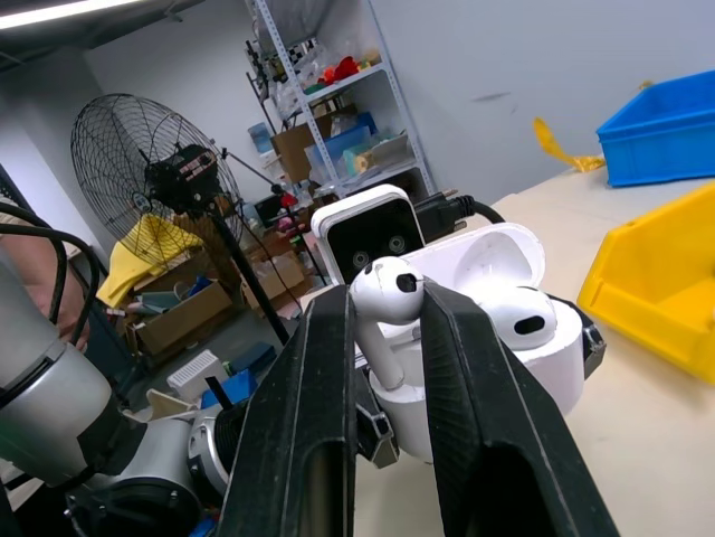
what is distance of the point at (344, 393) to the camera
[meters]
0.063 m.
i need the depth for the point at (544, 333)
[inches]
5.3 in.
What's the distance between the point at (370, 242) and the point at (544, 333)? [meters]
0.084 m.
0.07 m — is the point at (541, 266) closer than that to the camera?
No.
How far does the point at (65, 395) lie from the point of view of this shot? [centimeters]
24.2 cm.
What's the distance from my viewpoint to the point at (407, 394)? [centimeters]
14.2 cm.
